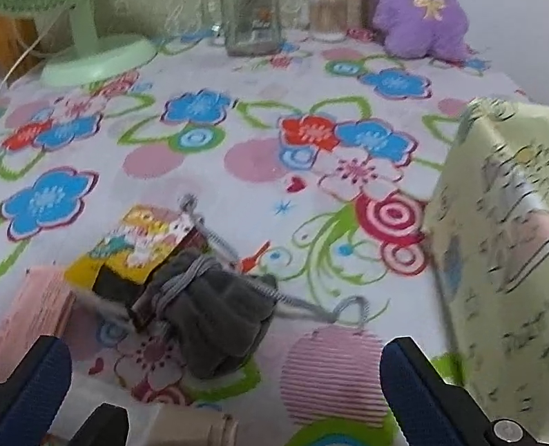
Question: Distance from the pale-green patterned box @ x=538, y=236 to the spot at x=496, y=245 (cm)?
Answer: 2.9 cm

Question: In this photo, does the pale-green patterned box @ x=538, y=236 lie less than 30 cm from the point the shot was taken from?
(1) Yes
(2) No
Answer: (1) Yes

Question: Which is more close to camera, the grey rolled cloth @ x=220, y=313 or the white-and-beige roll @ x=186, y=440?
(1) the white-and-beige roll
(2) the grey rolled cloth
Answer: (1) the white-and-beige roll

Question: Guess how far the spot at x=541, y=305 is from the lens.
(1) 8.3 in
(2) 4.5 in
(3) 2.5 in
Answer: (2) 4.5 in

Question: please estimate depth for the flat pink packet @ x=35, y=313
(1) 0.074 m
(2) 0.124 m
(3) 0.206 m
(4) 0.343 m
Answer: (3) 0.206 m

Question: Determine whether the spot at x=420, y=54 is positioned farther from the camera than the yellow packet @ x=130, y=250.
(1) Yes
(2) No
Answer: (1) Yes

